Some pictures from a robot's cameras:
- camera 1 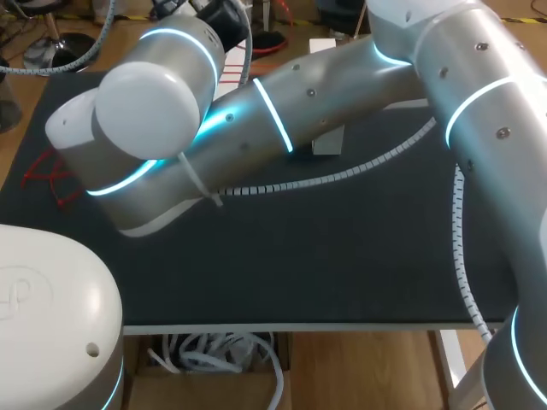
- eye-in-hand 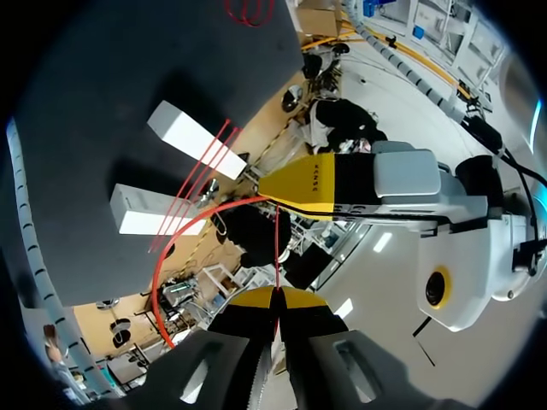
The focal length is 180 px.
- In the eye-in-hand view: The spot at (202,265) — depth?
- I'd say 2.81 m.
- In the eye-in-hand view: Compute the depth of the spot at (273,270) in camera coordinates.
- The depth is 4.93 m.
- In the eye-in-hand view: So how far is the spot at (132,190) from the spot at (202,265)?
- 2.85 m or so.
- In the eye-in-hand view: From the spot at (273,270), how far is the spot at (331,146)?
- roughly 3.99 m
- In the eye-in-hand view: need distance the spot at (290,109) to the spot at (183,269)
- It's about 2.69 m.
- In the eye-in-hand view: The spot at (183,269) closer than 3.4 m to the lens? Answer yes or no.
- yes
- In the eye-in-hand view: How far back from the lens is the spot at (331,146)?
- Close to 1.84 m.
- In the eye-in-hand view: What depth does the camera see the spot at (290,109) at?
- Around 1.92 m.
